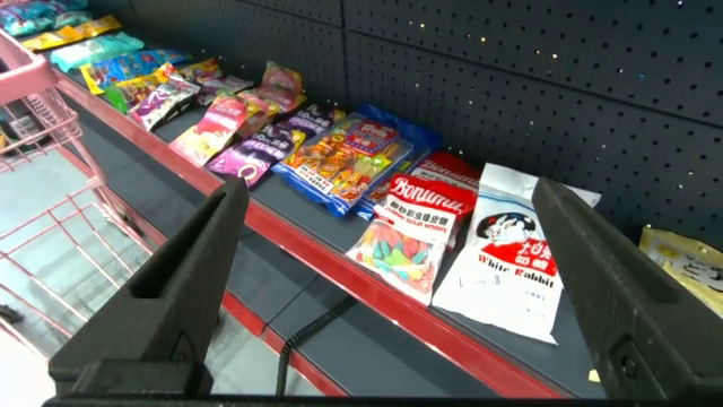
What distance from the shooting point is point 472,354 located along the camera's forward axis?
1.389ft

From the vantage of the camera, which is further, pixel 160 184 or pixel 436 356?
pixel 160 184

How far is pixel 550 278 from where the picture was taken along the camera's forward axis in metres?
0.438

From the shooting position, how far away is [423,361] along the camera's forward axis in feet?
2.656

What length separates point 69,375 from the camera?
0.063m

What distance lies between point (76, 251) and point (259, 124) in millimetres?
870

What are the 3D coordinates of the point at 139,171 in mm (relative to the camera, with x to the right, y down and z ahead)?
(-782, -111, 1304)

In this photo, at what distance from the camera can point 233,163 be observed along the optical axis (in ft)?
2.098

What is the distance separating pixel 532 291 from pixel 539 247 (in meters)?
0.058

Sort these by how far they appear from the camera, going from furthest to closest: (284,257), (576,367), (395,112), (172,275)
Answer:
(284,257), (395,112), (576,367), (172,275)

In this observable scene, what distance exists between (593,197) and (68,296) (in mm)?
1303

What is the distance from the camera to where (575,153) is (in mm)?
538

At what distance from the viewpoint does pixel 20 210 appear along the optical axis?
1.296m

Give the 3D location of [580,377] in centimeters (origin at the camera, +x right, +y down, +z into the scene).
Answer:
(22.8, 18.2, 39.2)

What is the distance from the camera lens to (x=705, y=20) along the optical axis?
0.380 metres

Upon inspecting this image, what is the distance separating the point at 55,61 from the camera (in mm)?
962

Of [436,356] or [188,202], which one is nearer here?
[436,356]

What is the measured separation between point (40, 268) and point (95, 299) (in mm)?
235

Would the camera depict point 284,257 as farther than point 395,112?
Yes

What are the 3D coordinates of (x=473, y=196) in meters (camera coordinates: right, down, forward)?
(0.157, -0.010, 0.529)

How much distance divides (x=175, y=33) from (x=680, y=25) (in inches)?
42.92

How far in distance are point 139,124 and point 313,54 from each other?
1.253 feet

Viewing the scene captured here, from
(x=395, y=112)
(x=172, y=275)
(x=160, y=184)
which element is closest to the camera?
(x=172, y=275)
